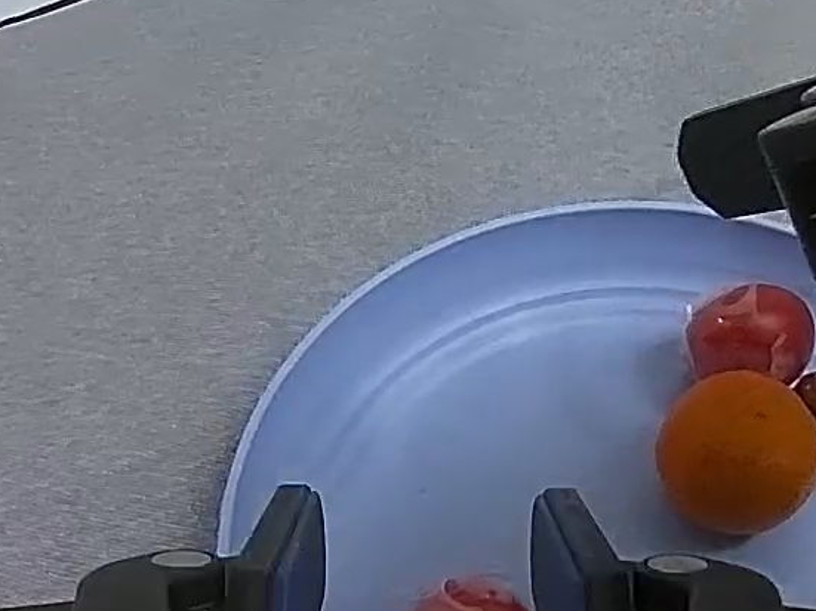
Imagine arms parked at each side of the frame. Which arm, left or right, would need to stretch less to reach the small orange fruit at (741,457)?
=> right
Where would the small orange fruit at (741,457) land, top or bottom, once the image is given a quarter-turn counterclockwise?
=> top
